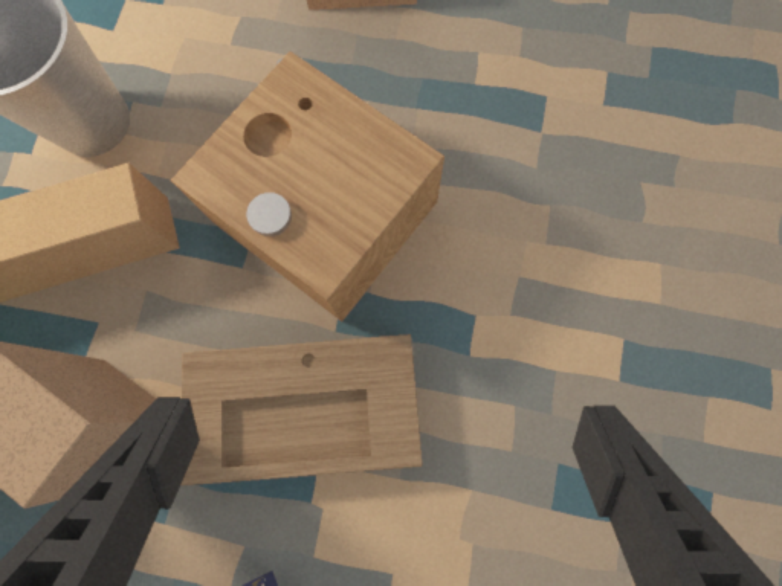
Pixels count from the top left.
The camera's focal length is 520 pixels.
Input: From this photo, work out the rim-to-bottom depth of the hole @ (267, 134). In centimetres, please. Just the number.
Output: 1.1
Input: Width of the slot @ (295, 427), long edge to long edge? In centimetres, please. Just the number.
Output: 4.2
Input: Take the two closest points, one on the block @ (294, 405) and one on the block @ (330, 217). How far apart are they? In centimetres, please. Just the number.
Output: 1.6
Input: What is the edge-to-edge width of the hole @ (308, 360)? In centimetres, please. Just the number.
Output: 0.9
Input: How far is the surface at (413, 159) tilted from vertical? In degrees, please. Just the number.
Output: 90
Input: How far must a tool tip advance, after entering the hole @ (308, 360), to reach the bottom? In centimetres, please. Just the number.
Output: 0.4
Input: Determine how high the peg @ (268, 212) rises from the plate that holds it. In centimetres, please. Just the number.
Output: 0.6
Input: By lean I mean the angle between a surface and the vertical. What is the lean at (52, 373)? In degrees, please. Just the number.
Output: 0
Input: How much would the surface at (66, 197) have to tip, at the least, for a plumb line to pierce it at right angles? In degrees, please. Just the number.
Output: 0
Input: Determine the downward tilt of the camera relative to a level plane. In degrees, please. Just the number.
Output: 77
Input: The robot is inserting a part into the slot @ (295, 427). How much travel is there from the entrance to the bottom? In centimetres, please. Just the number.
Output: 0.9
